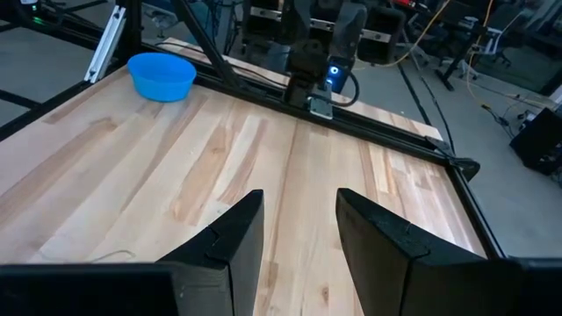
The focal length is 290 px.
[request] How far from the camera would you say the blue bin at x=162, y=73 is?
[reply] Roughly 56.0 cm.
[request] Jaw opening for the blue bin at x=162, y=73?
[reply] Close to 10.5 cm.
